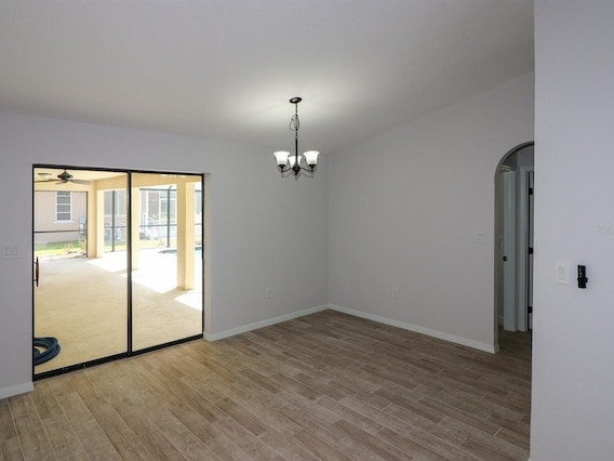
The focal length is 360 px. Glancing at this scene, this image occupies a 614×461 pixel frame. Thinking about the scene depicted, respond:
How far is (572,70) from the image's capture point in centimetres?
208

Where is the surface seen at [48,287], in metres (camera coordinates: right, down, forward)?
(-2.74, 0.60, 3.66)

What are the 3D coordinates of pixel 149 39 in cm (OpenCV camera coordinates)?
(-106, -129, 237)

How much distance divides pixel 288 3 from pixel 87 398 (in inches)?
140

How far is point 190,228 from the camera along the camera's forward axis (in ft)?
15.3

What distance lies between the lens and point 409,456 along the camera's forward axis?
8.05ft

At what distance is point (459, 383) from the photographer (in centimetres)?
353

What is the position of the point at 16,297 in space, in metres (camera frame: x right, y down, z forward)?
(-2.66, 0.61, 3.16)

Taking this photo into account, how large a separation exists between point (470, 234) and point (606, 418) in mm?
2735

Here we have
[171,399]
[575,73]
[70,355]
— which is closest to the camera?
[575,73]

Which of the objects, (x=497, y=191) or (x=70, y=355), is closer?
(x=70, y=355)

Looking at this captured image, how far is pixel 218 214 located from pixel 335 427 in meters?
2.86

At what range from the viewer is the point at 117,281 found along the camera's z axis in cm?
413

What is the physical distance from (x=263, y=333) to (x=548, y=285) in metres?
3.55

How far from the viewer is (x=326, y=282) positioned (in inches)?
243

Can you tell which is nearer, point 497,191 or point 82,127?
point 82,127

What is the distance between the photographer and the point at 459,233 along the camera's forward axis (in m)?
4.57

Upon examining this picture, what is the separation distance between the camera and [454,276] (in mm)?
4629

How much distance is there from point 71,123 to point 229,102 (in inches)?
61.8

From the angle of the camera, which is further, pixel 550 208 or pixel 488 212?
pixel 488 212

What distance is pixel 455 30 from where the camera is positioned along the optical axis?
2.85m

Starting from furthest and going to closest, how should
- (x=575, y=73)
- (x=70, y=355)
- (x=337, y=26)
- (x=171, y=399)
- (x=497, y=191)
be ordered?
1. (x=497, y=191)
2. (x=70, y=355)
3. (x=171, y=399)
4. (x=337, y=26)
5. (x=575, y=73)

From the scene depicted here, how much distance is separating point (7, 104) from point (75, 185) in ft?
3.22
